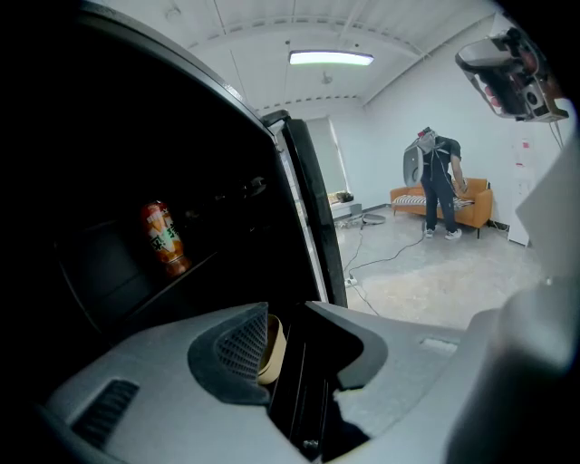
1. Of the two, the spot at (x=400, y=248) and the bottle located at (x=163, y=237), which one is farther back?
the spot at (x=400, y=248)
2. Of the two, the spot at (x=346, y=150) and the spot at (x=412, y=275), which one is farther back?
the spot at (x=346, y=150)
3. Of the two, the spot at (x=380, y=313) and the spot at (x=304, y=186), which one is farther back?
the spot at (x=380, y=313)
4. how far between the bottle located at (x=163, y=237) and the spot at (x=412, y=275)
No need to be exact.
approx. 63 inches
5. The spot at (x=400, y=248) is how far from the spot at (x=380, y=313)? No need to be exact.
approx. 40 inches
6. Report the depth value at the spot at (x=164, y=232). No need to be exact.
approx. 8 inches
